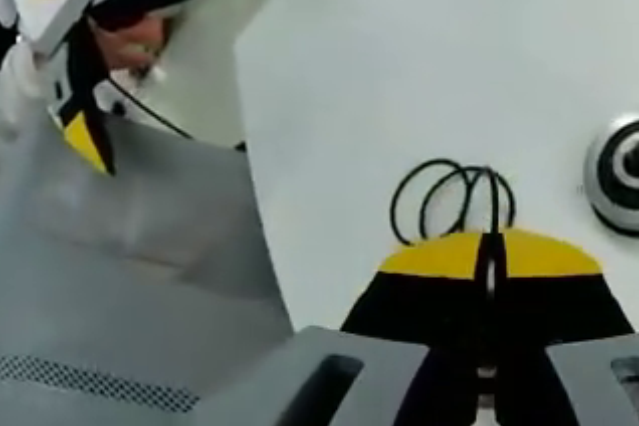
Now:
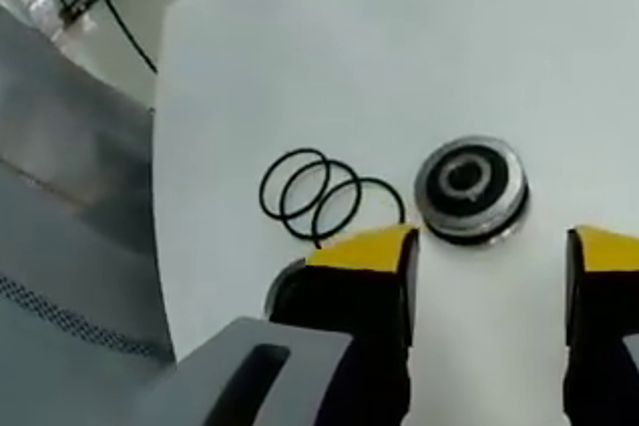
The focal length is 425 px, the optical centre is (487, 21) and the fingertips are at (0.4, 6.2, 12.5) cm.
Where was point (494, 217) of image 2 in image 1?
out of view
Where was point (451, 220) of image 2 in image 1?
[635, 213]
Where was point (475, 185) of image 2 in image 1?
out of view
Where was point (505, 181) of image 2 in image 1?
out of view
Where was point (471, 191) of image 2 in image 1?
out of view
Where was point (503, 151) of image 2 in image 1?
out of view
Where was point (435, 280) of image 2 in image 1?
[624, 284]
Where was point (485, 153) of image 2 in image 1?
out of view
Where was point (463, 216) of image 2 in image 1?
out of view
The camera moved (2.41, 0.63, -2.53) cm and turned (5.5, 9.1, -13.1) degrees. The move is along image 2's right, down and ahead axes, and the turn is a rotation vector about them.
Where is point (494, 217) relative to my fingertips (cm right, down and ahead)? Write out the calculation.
In image 1: out of view, so can't triangulate
Depth by eye ≈ 13.3 cm
Right of the camera ≈ 0.2 cm
Down from the camera ≈ 6.7 cm
From the fingertips = (right, down, depth) − fingertips = (0.2, 6.7, 13.3) − (0.4, 6.2, 12.5) = (-0.2, 0.5, 0.8) cm
Would closing now pinch that exact spot? maybe
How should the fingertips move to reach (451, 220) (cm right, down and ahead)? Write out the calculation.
In image 1: (635, 213)
Lens distortion: too large to triangulate
Depth by eye ≈ 13.5 cm
Right of the camera ≈ -1.3 cm
Down from the camera ≈ 6.9 cm
From the fingertips = (right, down, depth) − fingertips = (-1.3, 6.9, 13.5) − (0.4, 6.2, 12.5) = (-1.7, 0.7, 1.0) cm
Would closing now pinch that exact spot? maybe
